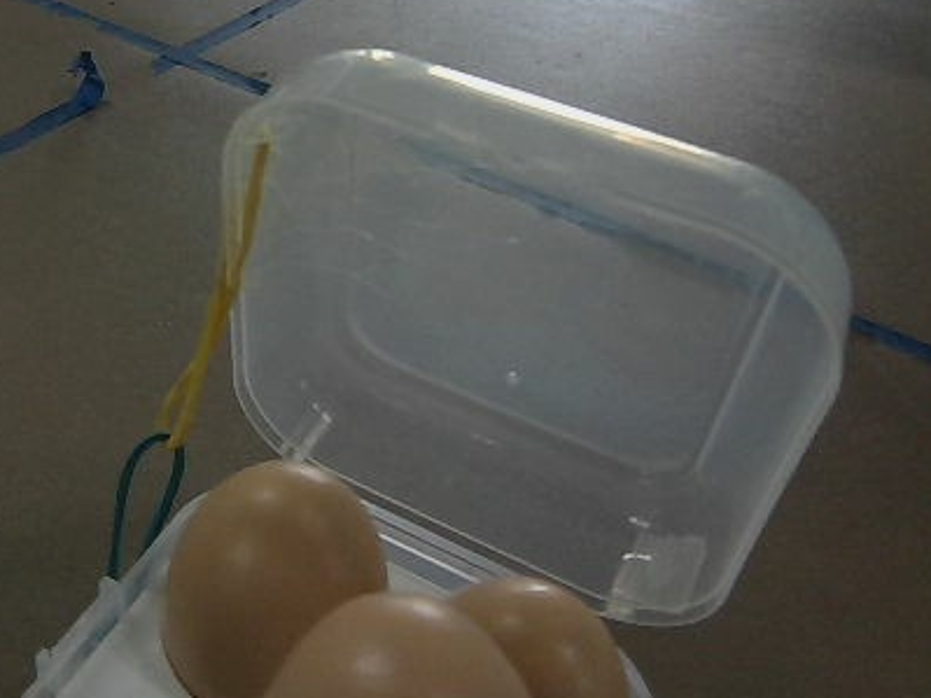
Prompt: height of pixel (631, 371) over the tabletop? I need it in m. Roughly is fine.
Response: Around 0.09 m

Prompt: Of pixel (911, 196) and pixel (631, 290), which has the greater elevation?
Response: Pixel (631, 290)

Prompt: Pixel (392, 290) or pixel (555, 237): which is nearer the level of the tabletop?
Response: Pixel (392, 290)

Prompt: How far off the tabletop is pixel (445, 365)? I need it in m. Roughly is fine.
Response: Around 0.08 m

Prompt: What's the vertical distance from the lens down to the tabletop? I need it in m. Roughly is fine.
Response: Around 0.22 m

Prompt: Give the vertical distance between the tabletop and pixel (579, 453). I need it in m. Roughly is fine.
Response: Around 0.06 m

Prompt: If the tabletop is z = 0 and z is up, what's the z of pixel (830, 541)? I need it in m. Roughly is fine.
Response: Around 0.00 m

